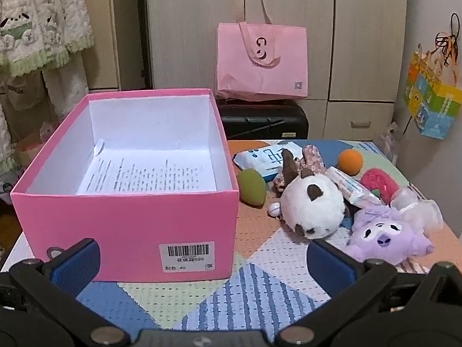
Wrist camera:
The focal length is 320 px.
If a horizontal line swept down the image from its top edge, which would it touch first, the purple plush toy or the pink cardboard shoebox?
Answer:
The pink cardboard shoebox
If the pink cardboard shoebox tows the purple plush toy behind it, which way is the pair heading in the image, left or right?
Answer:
Left
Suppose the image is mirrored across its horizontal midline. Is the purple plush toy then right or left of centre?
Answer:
Right
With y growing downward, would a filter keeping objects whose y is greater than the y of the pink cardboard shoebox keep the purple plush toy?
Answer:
Yes
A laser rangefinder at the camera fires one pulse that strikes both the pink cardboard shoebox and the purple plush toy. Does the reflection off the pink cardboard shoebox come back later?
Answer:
Yes
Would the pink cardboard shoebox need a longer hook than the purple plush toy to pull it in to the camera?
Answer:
Yes
